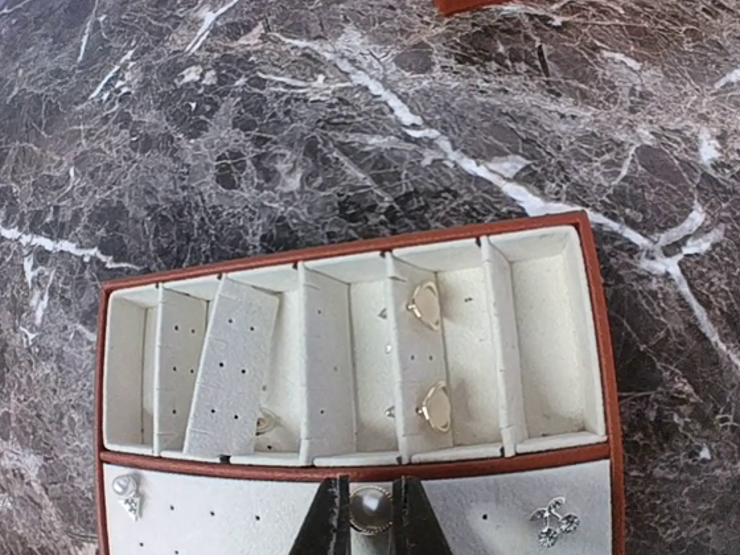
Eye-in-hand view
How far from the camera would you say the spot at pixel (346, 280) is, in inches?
Roughly 5.2 in from the viewpoint.
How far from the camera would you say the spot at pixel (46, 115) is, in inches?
Roughly 9.0 in from the viewpoint.
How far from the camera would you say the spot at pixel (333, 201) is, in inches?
Roughly 6.0 in from the viewpoint.
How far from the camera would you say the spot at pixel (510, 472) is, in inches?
Roughly 3.7 in from the viewpoint.
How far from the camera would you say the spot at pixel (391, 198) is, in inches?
Roughly 5.8 in from the viewpoint.
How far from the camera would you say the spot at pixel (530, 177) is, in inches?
Roughly 5.4 in from the viewpoint.
